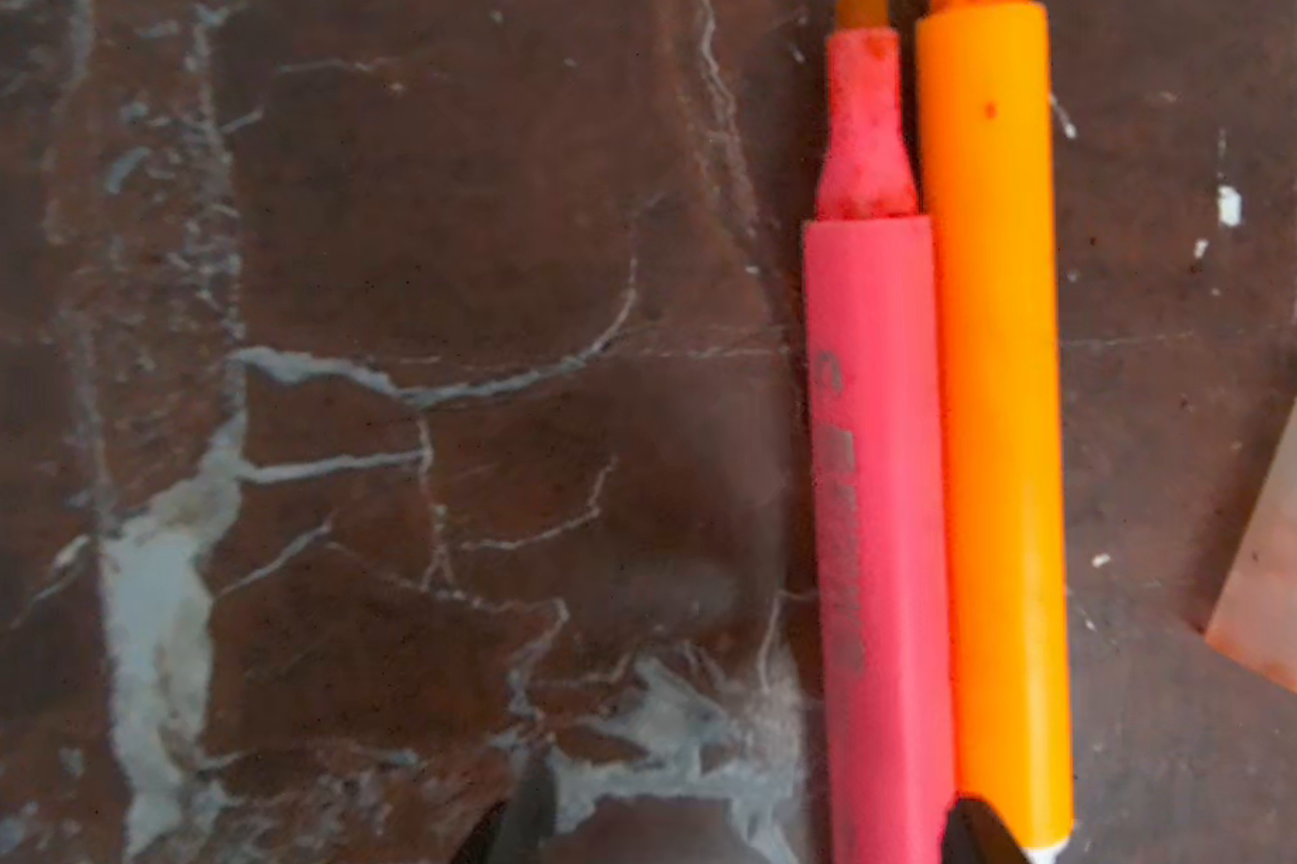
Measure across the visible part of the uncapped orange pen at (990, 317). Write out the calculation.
True size ≈ 1.4 cm
Endpoints: (938, 319), (1058, 315)
Apparent size = √((1058 − 938)² + (319 − 315)²) = 120 px
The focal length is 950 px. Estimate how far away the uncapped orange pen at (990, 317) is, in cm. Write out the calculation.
Distance from the camera = focal length × true size / apparent size = 950 × 1.4 / 120 = 11.1 cm
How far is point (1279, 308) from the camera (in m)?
0.134
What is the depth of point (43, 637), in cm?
10.0
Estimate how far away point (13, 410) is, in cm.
9.7
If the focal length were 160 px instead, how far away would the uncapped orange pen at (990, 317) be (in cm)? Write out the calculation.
Distance from the camera = focal length × true size / apparent size = 160 × 1.4 / 120 = 1.9 cm
